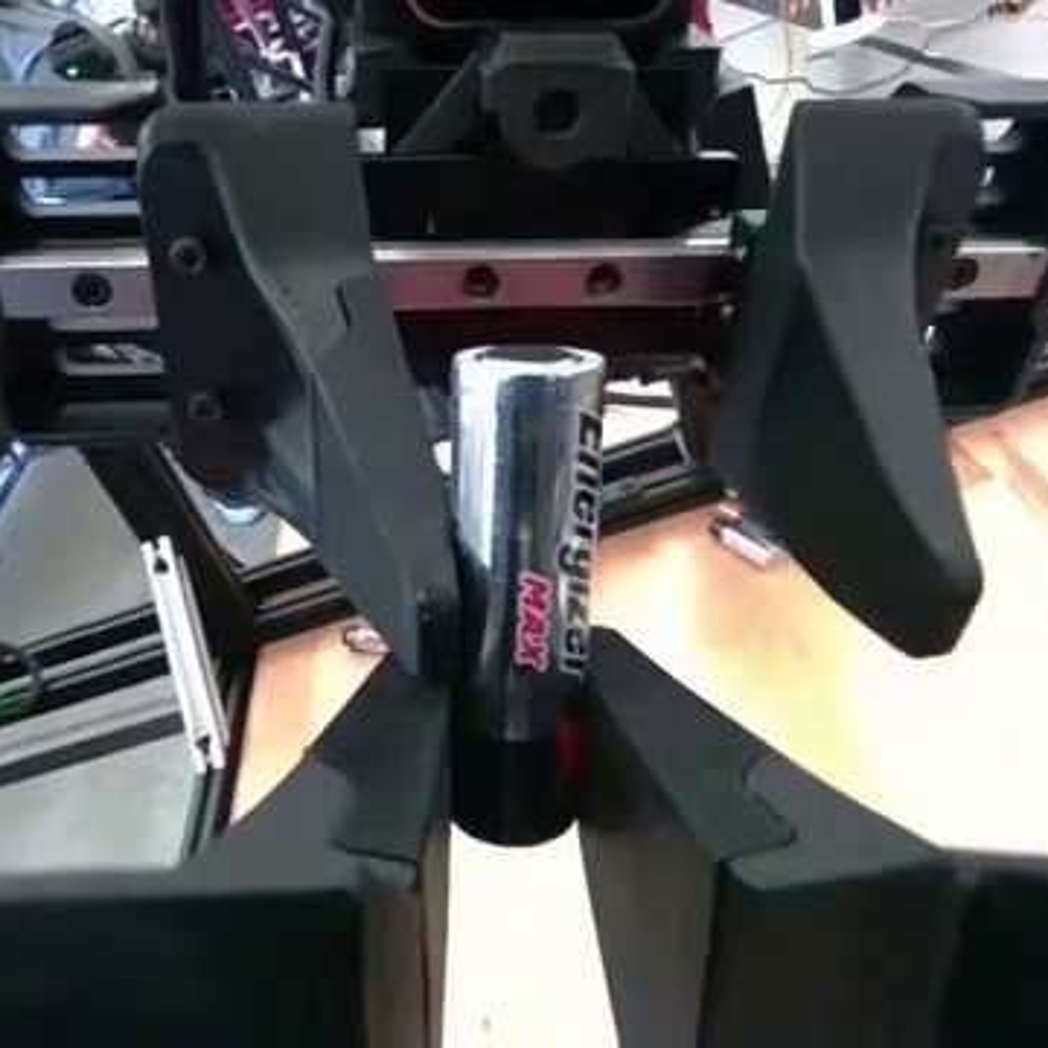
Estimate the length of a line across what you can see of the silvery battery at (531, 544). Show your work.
Actual size ~ 1.2 cm
Edges: (461, 544), (595, 544)
Apparent size = 595 - 461 = 134 px
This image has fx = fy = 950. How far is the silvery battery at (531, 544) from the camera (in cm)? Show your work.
Distance from the camera = focal length * actual size / apparent size = 950 * 1.2 / 134 = 8.5 cm
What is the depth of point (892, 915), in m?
0.04
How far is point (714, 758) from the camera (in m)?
0.07
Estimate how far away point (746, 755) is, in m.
0.07
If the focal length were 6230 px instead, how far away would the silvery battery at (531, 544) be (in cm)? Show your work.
Distance from the camera = focal length * actual size / apparent size = 6230 * 1.2 / 134 = 55.8 cm
